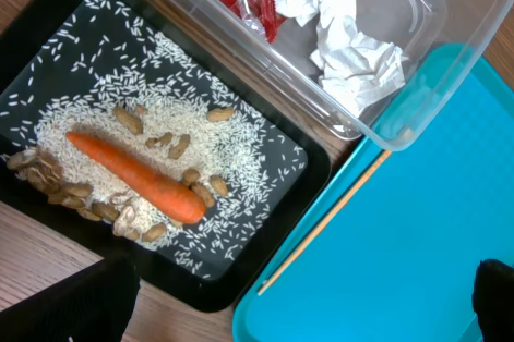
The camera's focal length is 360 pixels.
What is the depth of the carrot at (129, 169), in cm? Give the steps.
True size ≈ 13.0 cm
Edges: (72, 131), (201, 217)
Apparent size = √((201 - 72)² + (217 - 131)²) = 155 px
Depth = focal length × true size / apparent size = 360 × 13.0 / 155 = 30.2 cm
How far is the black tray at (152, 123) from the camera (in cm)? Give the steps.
True size ≈ 19.5 cm
Edges: (62, 232), (209, 56)
Apparent size = √((209 - 62)² + (232 - 56)²) = 229 px
Depth = focal length × true size / apparent size = 360 × 19.5 / 229 = 30.7 cm
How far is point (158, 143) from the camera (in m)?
0.319
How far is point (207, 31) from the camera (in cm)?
32.5
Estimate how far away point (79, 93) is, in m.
0.300
